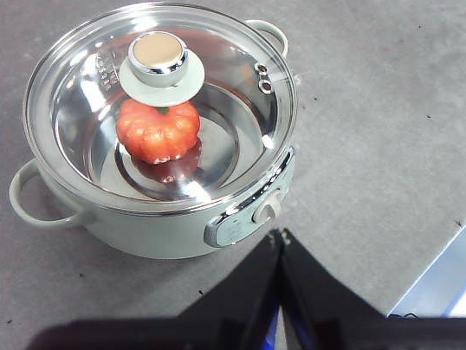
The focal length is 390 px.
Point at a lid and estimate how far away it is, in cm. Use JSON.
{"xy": [167, 54], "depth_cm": 32.0}
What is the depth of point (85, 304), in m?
0.402
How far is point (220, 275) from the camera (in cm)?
42.9
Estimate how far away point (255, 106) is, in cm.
46.0
